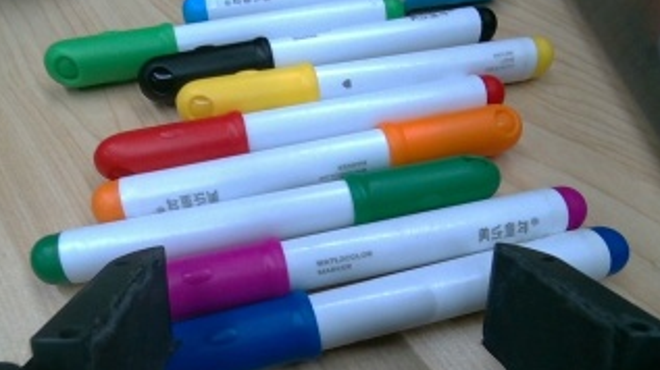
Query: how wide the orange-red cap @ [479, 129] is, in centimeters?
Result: Approximately 1.3 cm.
